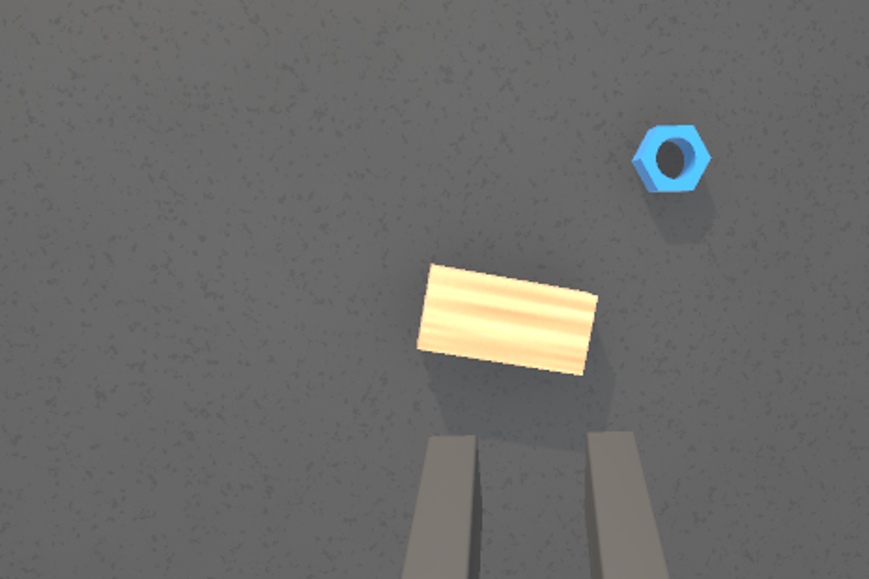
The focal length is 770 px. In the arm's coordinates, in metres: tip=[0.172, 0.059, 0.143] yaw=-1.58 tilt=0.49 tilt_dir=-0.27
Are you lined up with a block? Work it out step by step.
Block: pixel (507, 320)
Where the gripper would land: (475, 353)
Error right in the image ≈ 0.008 m
Error up in the image ≈ 0.012 m
Image right, in the arm's axes = (cos(yaw), sin(yaw)) = (cos(-1.58), sin(-1.58)) = (-0.009, -1.000)
Image up, in the arm's axes = (-sin(yaw), cos(yaw)) = (1.000, -0.009)
Move = error right × image right + error up × image up = 0.008 × (-0.009, -1.000) + 0.012 × (1.000, -0.009) = (0.012, -0.008) m
New position = tip + move = (0.172, 0.059) + (0.012, -0.008) = (0.184, 0.051) m
Distance to move = √(0.012² + (-0.008)²) = 0.014 m
Lined up (within 0.02 m)? 0.014 < 0.02, so yes
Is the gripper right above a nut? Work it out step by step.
Nut: pixel (688, 148)
Where the gripper would land: (475, 353)
Error right in the image ≈ 0.066 m
Error up in the image ≈ 0.062 m
Image right, in the arm's axes = (cos(yaw), sin(yaw)) = (cos(-1.58), sin(-1.58)) = (-0.009, -1.000)
Image up, in the arm's axes = (-sin(yaw), cos(yaw)) = (1.000, -0.009)
Move = error right × image right + error up × image up = 0.066 × (-0.009, -1.000) + 0.062 × (1.000, -0.009) = (0.061, -0.067) m
New position = tip + move = (0.172, 0.059) + (0.061, -0.067) = (0.233, -0.008) m
Distance to move = √(0.061² + (-0.067)²) = 0.091 m
Lined up (within 0.02 m)? 0.091 ≥ 0.02, so no
